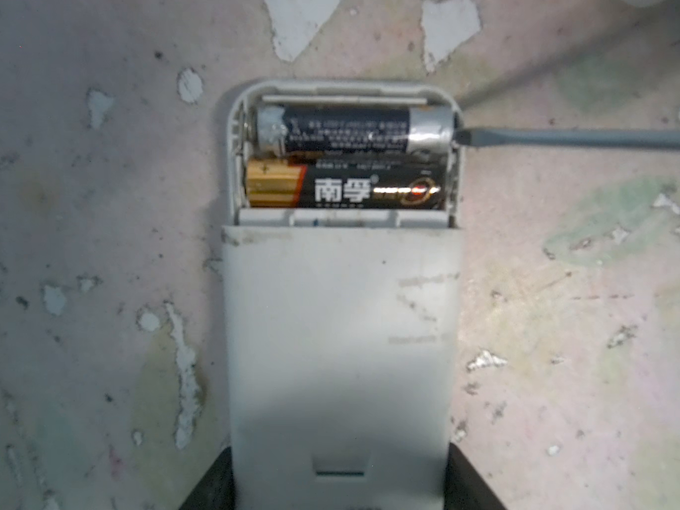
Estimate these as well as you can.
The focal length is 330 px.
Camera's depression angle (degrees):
82
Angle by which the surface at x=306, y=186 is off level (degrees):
1
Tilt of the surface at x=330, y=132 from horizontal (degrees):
4
